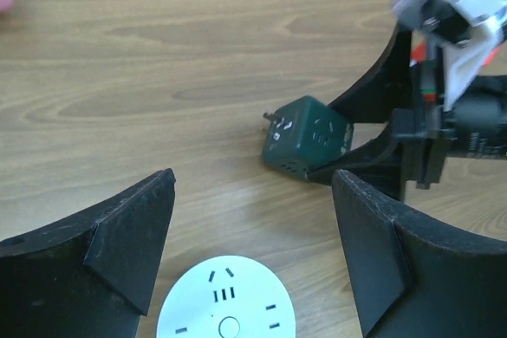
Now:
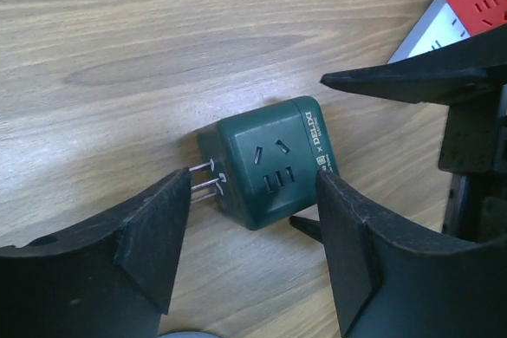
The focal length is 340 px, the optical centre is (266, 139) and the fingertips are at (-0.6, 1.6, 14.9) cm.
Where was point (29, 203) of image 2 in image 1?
[147, 161]
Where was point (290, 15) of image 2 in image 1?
[306, 68]
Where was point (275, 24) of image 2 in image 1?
[296, 73]
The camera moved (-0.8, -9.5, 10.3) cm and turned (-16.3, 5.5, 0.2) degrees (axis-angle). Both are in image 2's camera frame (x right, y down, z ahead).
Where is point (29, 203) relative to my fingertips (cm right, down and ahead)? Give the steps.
Same point in image 1: (147, 161)
Lens distortion: small
Without the rotation = (147, 161) rotated by (16.3, -5.5, -0.2) degrees = (105, 62)
Disparity in y = 62 - 203 = -141 px
Pixels from centre = 62 - 139 = -77 px
Depth = (focal length * move down - pixels from centre * move ahead) / disparity = (340 * (-9.5) - (-77) * 10.3) / (-141) = (-3230 - (-793.1)) / (-141) = -2436.9 / (-141) = 17.3 cm
Right of the camera ~ -12.3 cm
Down from the camera ~ 3.3 cm
Offset = (right, down, depth) - fingertips = (-12.3, 3.3, 17.3) - (-0.6, 1.6, 14.9) = (-11.7, 1.7, 2.4) cm
Is that point where the fingertips would close? no
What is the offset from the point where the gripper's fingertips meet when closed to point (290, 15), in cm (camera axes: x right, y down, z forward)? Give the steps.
Same point in image 1: (306, 68)
Lens distortion: small
Without the rotation = (306, 68) rotated by (16.3, -5.5, -0.2) degrees = (275, -42)
Disparity in y = -42 - 15 = -57 px
Pixels from centre = -42 - 139 = -181 px
Depth = (focal length * move down - pixels from centre * move ahead) / disparity = (340 * (-9.5) - (-181) * 10.3) / (-57) = (-3230 - (-1864.3)) / (-57) = -1365.7 / (-57) = 24.0 cm
Right of the camera = (x - centre x) * depth / focal length = (290 - 266) * 24.0 / 340 = 1.7 cm
Down from the camera = (y - centre y) * depth / focal length = (15 - 139) * 24.0 / 340 = -8.8 cm
Offset = (right, down, depth) - fingertips = (1.7, -8.8, 24.0) - (-0.6, 1.6, 14.9) = (2.3, -10.4, 9.1) cm
Is that point where the fingertips would close? no
